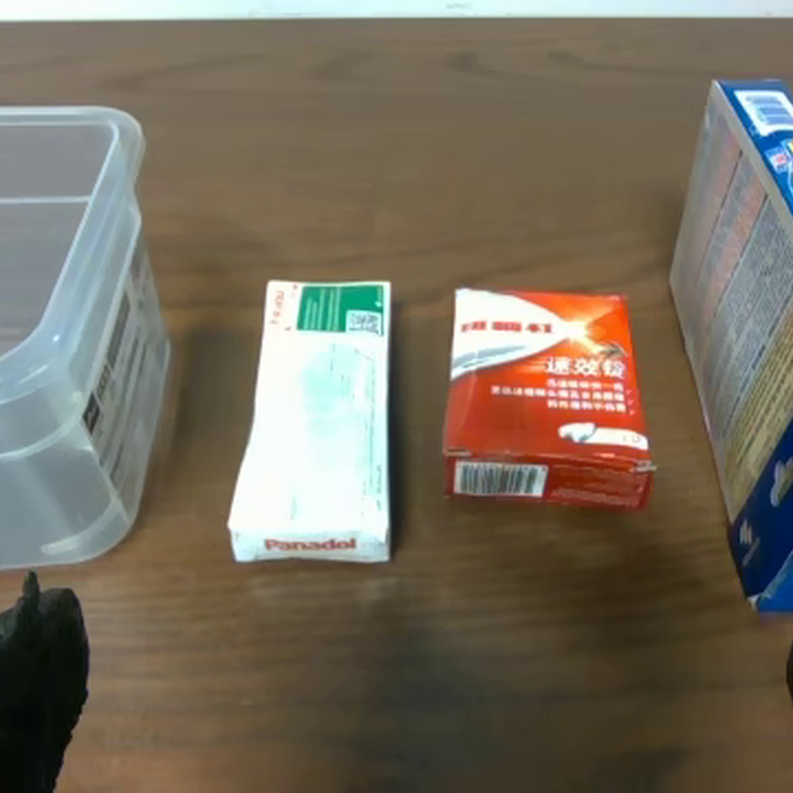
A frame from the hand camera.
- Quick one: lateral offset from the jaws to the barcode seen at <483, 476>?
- Right by 1.5 centimetres
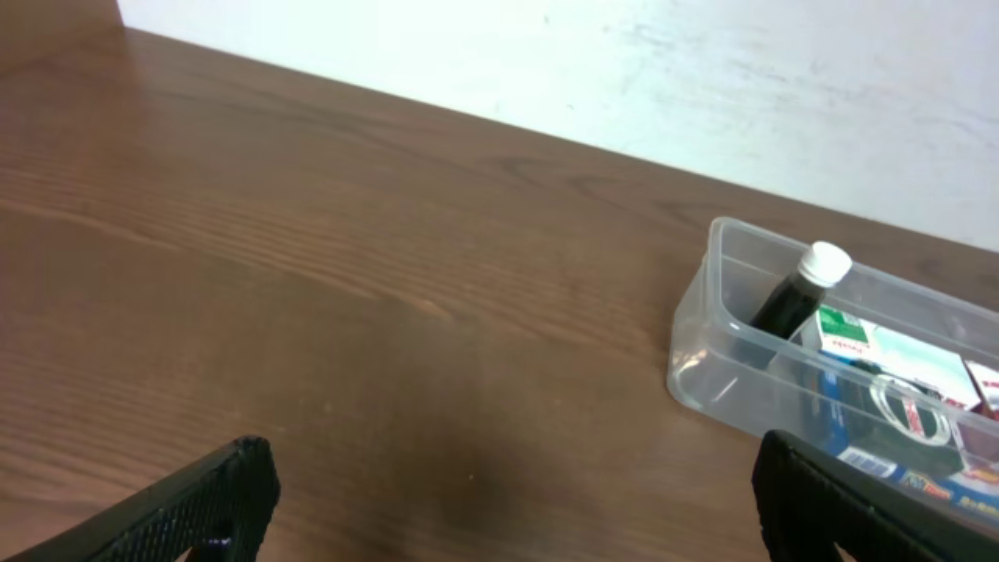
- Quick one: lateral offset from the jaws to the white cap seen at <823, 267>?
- Right by 23.0 centimetres
